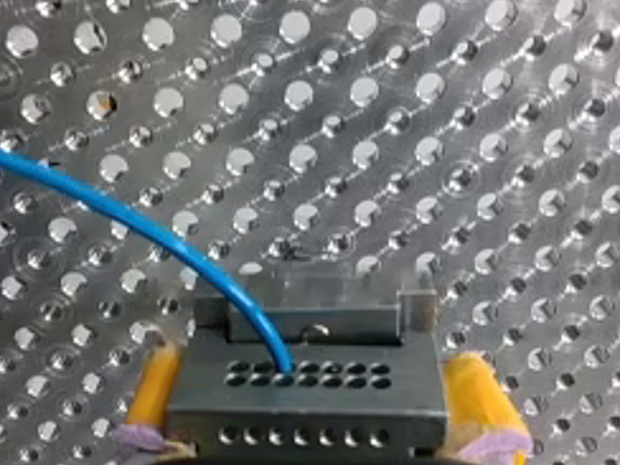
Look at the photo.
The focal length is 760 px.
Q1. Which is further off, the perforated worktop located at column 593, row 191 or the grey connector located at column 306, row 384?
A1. perforated worktop

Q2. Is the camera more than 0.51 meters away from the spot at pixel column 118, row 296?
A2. No.

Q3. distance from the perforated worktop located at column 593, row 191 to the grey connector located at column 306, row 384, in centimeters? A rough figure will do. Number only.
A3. 17

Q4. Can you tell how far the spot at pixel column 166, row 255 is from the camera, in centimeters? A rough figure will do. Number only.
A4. 26

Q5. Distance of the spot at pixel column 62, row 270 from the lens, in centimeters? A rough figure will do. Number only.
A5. 26

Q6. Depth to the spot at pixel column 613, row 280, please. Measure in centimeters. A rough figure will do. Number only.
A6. 27

